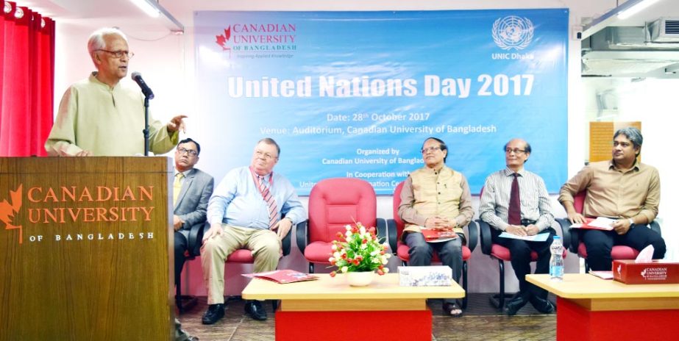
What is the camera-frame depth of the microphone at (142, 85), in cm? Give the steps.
Edges: (133, 72), (152, 99)
Physical size parallel to the image plane ≈ 14.7 cm
Size in the image = √((152 − 133)² + (99 − 72)²) = 33 px
Focal length ≈ 510 px
Distance = focal length × physical size / size in the image = 510 × 14.7 / 33 = 227.2 cm
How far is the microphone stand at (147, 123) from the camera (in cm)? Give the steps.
Edges: (146, 97), (146, 156)
Physical size parallel to the image plane ≈ 27.0 cm
Size in the image = 156 − 97 = 59 px
Distance = focal length × physical size / size in the image = 510 × 27.0 / 59 = 233.4 cm
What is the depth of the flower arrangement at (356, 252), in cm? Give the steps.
Edges: (330, 255), (391, 255)
Physical size parallel to the image plane ≈ 30.5 cm
Size in the image = 391 − 330 = 61 px
Distance = focal length × physical size / size in the image = 510 × 30.5 / 61 = 255.0 cm
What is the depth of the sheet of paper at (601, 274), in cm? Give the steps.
Edges: (589, 273), (612, 273)
Physical size parallel to the image plane ≈ 13.2 cm
Size in the image = 612 − 589 = 23 px
Distance = focal length × physical size / size in the image = 510 × 13.2 / 23 = 292.7 cm
